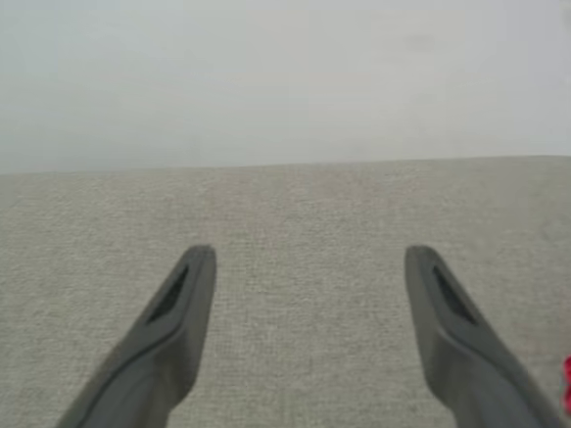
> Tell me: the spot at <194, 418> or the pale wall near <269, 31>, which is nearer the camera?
The spot at <194, 418>, by the look of it.
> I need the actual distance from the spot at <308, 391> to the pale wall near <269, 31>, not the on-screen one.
Somewhere around 41.8 centimetres.
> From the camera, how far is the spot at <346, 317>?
The camera is 25.8 centimetres from the spot at <346, 317>.
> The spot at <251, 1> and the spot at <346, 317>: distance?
My estimate is 38.6 centimetres.
